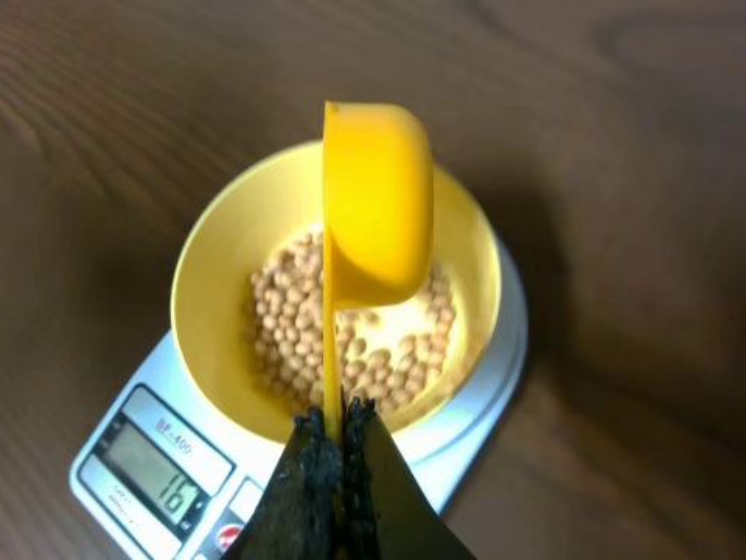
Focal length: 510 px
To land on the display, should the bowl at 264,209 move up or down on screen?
down
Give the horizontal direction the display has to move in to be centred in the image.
right
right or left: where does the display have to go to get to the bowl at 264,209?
right
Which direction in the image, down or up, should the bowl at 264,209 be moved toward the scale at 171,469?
down
